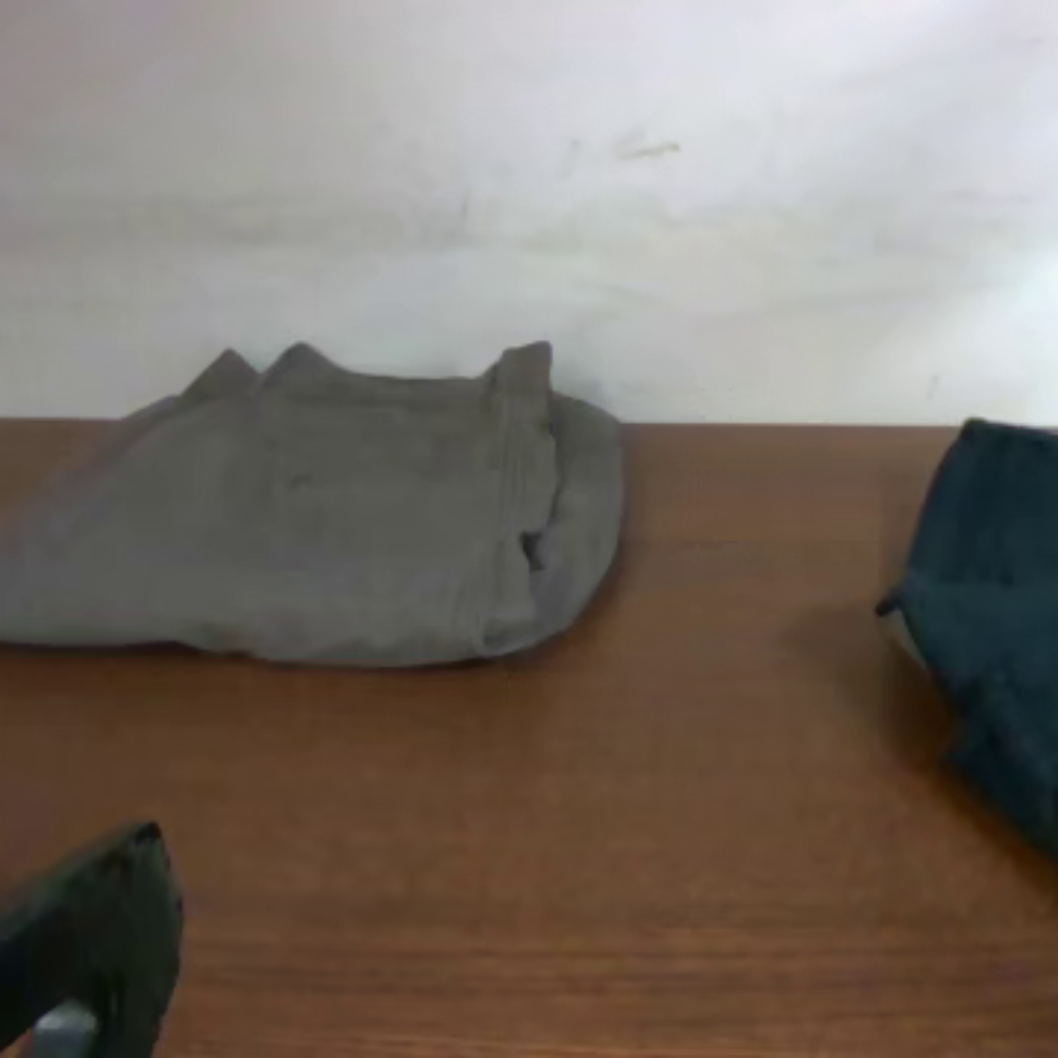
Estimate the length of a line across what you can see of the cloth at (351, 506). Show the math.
Physical span ~ 30.3 cm
Edges: (26, 510), (620, 503)
Span in pixels = sqrt((620 - 26)**2 + (510 - 503)**2) = 594 px
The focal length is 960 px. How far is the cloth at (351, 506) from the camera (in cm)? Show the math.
Depth = focal length * physical span / span in pixels = 960 * 30.3 / 594 = 49.0 cm
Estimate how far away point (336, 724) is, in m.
0.373
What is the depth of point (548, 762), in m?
0.353
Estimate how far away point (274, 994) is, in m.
0.270
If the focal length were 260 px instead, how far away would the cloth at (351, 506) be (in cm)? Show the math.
Depth = focal length * physical span / span in pixels = 260 * 30.3 / 594 = 13.3 cm
